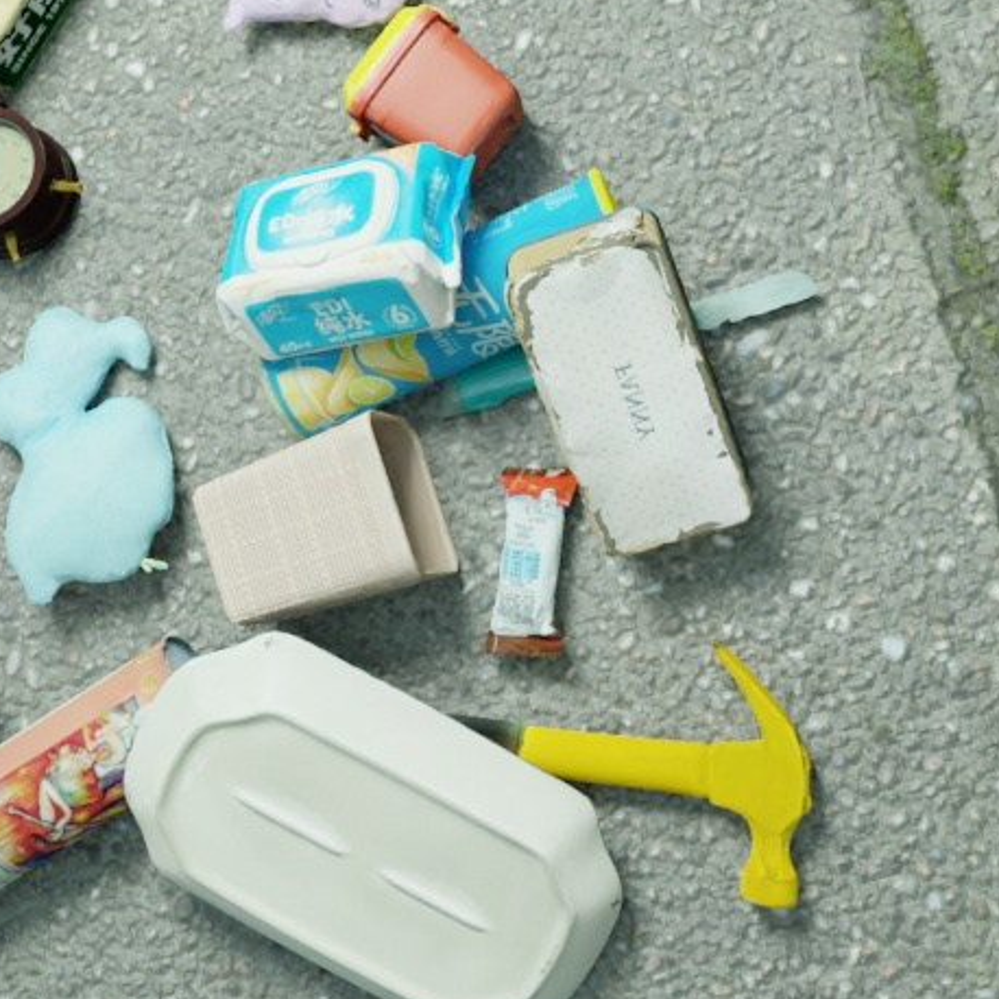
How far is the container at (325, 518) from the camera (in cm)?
107.7
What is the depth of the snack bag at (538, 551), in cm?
107.1
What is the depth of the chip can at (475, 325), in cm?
108.4
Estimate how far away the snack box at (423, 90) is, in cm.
109.6
